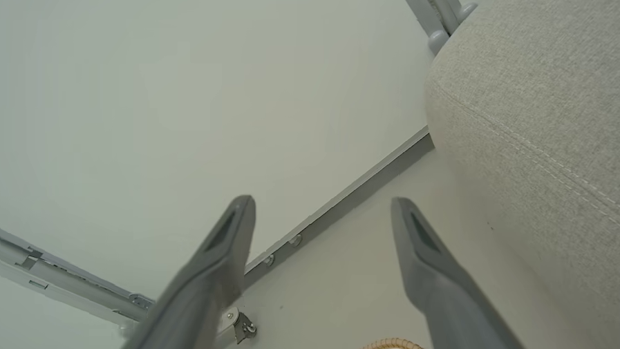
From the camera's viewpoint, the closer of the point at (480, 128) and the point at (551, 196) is the point at (551, 196).
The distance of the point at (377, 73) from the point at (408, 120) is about 0.13 meters.
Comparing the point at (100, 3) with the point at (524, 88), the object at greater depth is the point at (100, 3).
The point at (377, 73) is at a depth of 0.71 meters.
